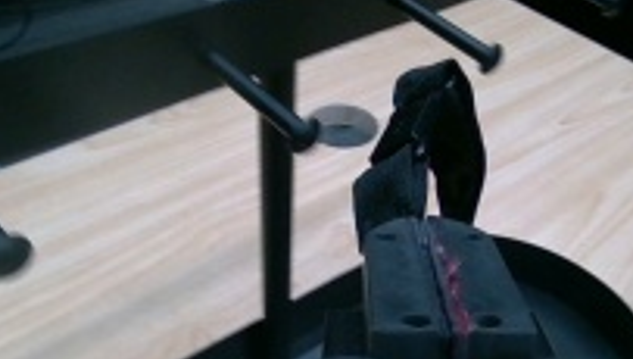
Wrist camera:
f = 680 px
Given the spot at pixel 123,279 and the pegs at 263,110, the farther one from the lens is the spot at pixel 123,279.
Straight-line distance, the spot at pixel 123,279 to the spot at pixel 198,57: 21.5cm.
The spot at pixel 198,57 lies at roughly 16.8cm from the camera.
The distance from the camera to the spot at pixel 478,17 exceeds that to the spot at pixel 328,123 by 12.4cm.
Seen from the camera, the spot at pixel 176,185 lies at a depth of 41.2cm.
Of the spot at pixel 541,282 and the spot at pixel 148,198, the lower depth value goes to the spot at pixel 541,282.
